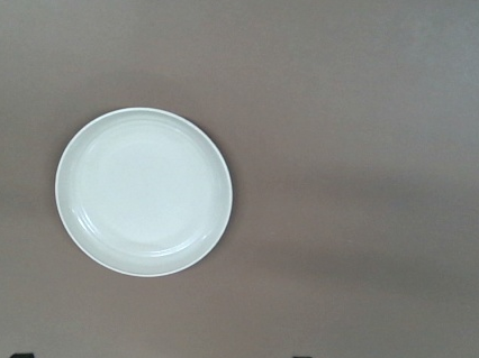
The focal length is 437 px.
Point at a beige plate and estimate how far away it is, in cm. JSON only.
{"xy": [143, 192], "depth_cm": 50.8}
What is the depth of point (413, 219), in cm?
50.8
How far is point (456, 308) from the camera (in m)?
0.543
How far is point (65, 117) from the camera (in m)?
0.488
